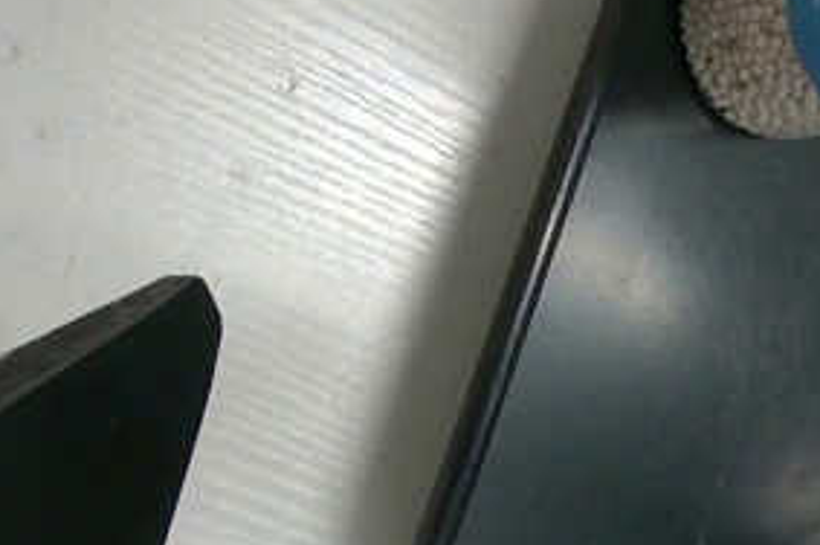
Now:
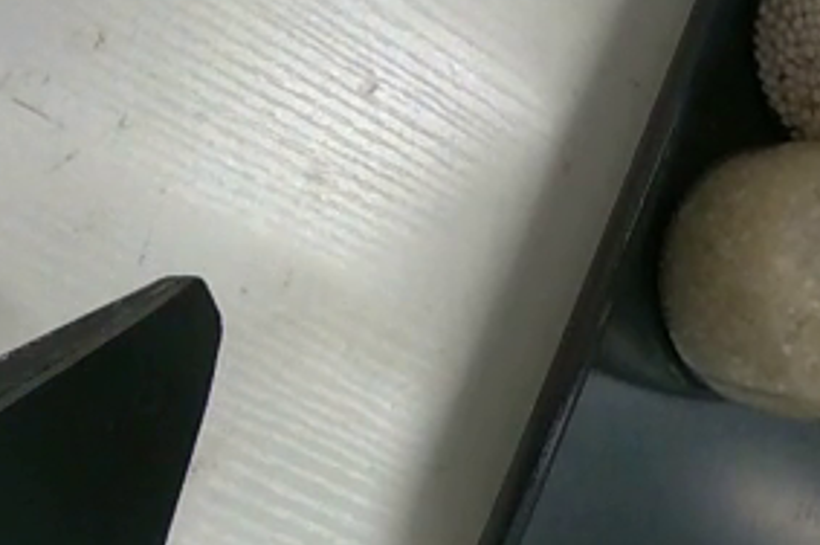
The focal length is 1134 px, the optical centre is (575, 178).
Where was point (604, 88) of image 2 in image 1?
[528, 75]
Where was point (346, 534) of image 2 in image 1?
[293, 525]
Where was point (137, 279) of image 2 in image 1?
[66, 285]
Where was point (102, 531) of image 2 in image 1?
on the gripper
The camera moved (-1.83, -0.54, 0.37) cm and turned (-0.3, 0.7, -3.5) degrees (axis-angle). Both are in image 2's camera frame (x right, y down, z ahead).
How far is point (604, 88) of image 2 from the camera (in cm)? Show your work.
Same point in image 1: (528, 75)
Lens distortion: small
Without the rotation = (528, 75) rotated by (0.3, -0.7, 3.5) degrees = (521, 66)
Parallax in x = 521 - 604 = -83 px
Pixels from centre = 521 - 575 = -54 px
Depth = (focal length * move right - pixels from centre * move ahead) / parallax = (1134 * (-1.83) - (-54) * 0.37) / (-83) = (-2075.22 - (-19.98)) / (-83) = -2055.24 / (-83) = 24.8 cm
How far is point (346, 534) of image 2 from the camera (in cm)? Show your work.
Same point in image 1: (293, 525)
Lens distortion: small
Without the rotation = (293, 525) rotated by (0.3, -0.7, 3.5) degrees = (258, 501)
Parallax in x = 258 - 346 = -88 px
Pixels from centre = 258 - 575 = -317 px
Depth = (focal length * move right - pixels from centre * move ahead) / parallax = (1134 * (-1.83) - (-317) * 0.37) / (-88) = (-2075.22 - (-117.29)) / (-88) = -1957.93 / (-88) = 22.2 cm
